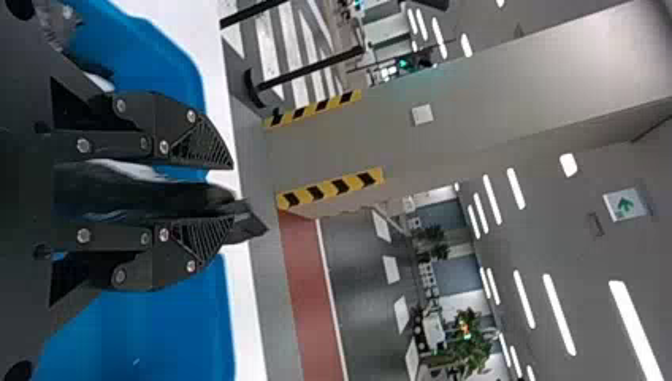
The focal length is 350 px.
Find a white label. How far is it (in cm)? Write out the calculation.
Pixel: (626, 208)
Edges: (622, 191), (628, 217)
Apparent size = sqrt((628 - 622)^2 + (217 - 191)^2) = 27 px
Physical size ≈ 21.0 cm
Distance from the camera = focal length * physical size / apparent size = 350 * 21.0 / 27 = 272.2 cm
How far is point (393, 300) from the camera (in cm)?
676.5
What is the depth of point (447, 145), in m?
2.251
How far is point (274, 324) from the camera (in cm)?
205.2
